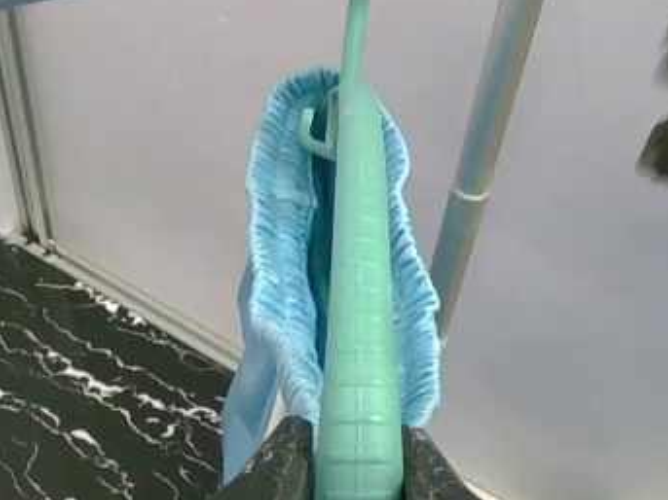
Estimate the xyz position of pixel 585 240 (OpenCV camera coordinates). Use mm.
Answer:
(188, -7, 564)

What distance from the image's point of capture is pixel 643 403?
608 mm

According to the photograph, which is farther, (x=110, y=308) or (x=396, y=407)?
(x=110, y=308)

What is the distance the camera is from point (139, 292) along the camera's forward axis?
854 mm

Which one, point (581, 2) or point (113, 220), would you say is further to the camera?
point (113, 220)

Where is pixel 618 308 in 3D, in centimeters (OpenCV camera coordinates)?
(22.1, 4.5, 57.7)

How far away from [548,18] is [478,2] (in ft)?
0.162

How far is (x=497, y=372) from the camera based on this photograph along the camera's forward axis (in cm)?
67.8

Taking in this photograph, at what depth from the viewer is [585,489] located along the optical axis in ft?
2.274

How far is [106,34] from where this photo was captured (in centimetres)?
72.6

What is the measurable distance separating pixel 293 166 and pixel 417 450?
8.5cm

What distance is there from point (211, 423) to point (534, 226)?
0.365m

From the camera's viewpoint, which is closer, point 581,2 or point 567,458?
point 581,2

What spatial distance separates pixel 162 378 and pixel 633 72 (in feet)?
1.709

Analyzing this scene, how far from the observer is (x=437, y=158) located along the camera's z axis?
59.8cm

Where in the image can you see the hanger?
[357,450]

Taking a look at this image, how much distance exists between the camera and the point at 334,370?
0.124 m

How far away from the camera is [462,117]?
1.870ft
